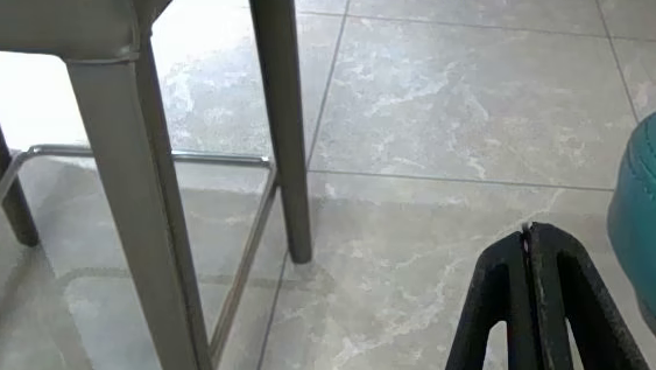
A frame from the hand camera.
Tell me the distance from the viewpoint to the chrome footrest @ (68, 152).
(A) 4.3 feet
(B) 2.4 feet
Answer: (A)
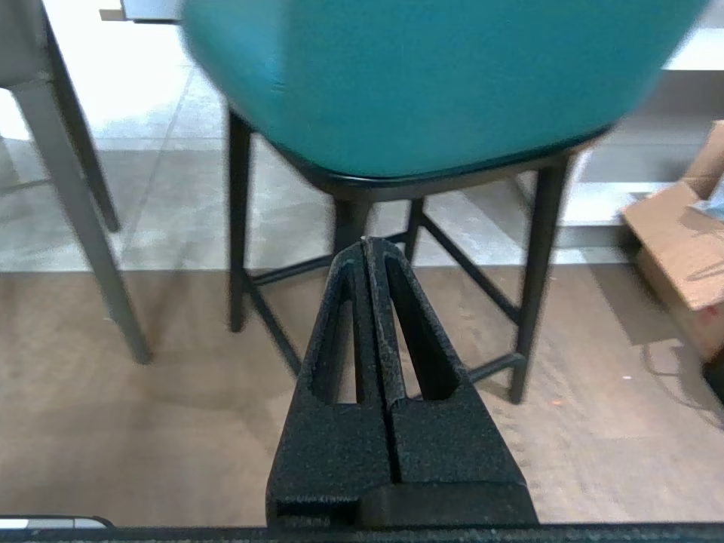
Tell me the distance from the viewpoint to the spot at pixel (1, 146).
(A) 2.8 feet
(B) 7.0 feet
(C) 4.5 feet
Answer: (C)
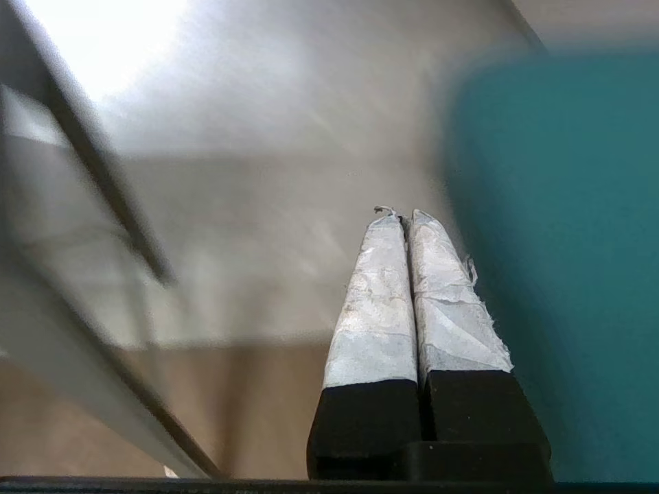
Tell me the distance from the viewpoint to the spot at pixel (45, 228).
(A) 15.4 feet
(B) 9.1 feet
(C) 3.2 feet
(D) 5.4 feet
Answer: (C)
